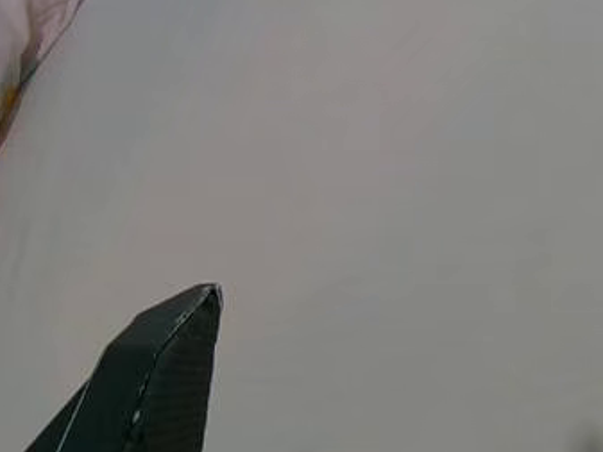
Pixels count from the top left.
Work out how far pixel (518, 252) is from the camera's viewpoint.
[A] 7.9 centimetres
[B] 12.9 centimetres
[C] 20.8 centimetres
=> [C] 20.8 centimetres
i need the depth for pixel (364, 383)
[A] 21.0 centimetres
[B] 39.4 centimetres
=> [A] 21.0 centimetres
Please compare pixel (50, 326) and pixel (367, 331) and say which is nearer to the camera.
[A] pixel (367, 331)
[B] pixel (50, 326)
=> [A] pixel (367, 331)
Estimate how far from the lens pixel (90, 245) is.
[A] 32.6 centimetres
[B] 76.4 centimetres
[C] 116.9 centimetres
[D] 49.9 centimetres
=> [A] 32.6 centimetres
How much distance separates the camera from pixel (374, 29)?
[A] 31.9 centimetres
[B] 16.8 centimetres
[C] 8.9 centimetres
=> [A] 31.9 centimetres
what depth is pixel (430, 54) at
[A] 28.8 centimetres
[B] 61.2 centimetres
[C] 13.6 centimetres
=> [A] 28.8 centimetres
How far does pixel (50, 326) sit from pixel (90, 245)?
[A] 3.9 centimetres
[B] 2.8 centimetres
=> [A] 3.9 centimetres
